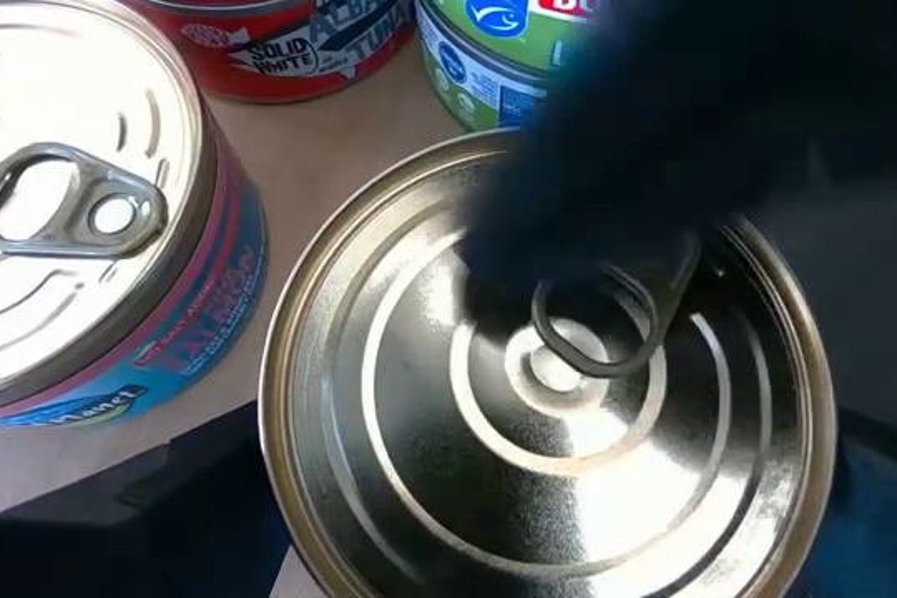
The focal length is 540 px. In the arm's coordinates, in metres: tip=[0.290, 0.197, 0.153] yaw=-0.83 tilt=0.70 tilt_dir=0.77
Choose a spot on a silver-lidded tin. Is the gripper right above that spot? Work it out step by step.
Silver-lidded tin: pixel (67, 216)
Spot straight below the gripper: (534, 397)
Error right in the picture ≈ -0.073 m
Error up in the picture ≈ 0.021 m
Picture right, in the arm's axes = (cos(yaw), sin(yaw)) = (cos(-0.83), sin(-0.83)) = (0.675, -0.738)
Picture up, in the arm's axes = (-sin(yaw), cos(yaw)) = (0.738, 0.675)
Move = error right × picture right + error up × picture up = -0.073 × (0.675, -0.738) + 0.021 × (0.738, 0.675) = (-0.034, 0.068) m
Target = tip + move = (0.290, 0.197) + (-0.034, 0.068) = (0.256, 0.265) m
Distance to move = √((-0.034)² + 0.068²) = 0.076 m
Lined up (within 0.02 m)? 0.076 ≥ 0.02, so no
